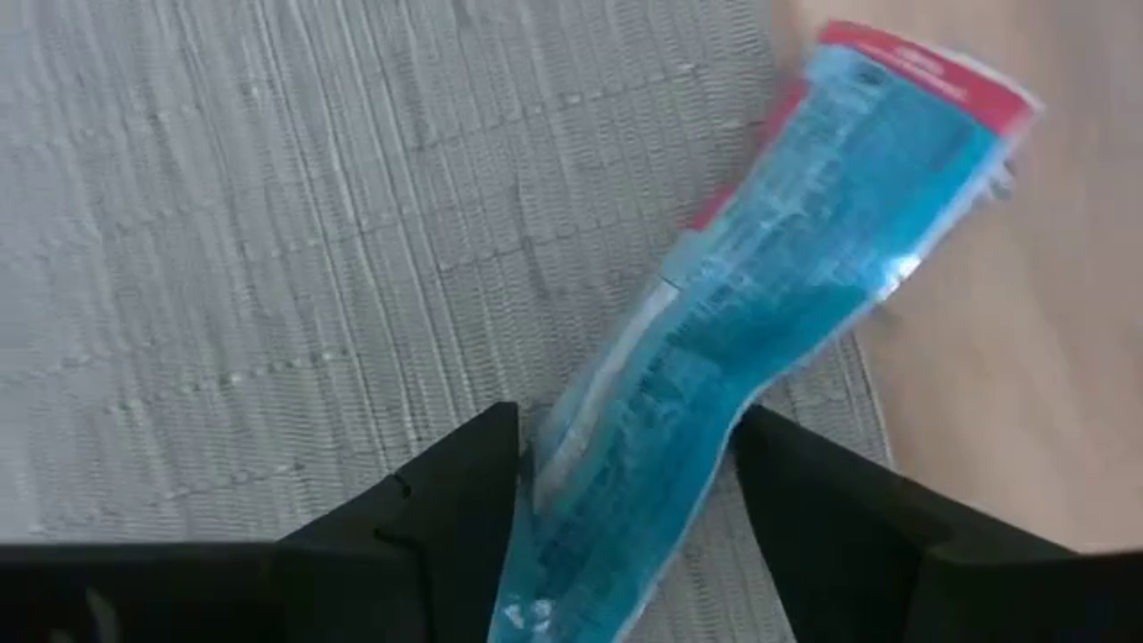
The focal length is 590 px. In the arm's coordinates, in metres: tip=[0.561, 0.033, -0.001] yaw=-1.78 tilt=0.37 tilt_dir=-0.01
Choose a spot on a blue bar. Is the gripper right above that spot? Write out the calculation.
Blue bar: pixel (750, 340)
Spot straight below the gripper: (631, 424)
Offset right in the picture ≈ 0.020 m
Offset up in the picture ≈ 0.016 m
Picture right, in the arm's axes = (cos(yaw), sin(yaw)) = (cos(-1.78), sin(-1.78)) = (-0.208, -0.978)
Picture up, in the arm's axes = (-sin(yaw), cos(yaw)) = (0.978, -0.208)
Move = offset right · picture right + offset up · picture up = 0.020 · (-0.208, -0.978) + 0.016 · (0.978, -0.208) = (0.011, -0.023) m
New position = tip + move = (0.561, 0.033) + (0.011, -0.023) = (0.572, 0.010) m
Length of the move = √(0.011² + (-0.023)²) = 0.025 m
Lined up (within 0.02 m)? 0.025 ≥ 0.02, so no
